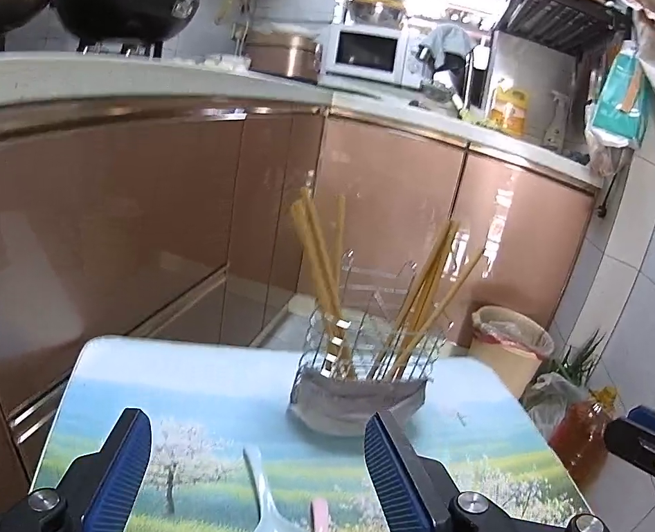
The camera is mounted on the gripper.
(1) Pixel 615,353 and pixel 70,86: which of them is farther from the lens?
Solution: pixel 615,353
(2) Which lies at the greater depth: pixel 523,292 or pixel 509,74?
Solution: pixel 509,74
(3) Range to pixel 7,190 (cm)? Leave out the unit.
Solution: 30.0
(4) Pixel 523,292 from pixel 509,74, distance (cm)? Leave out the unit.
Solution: 91.2
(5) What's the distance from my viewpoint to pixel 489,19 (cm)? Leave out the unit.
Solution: 157.8
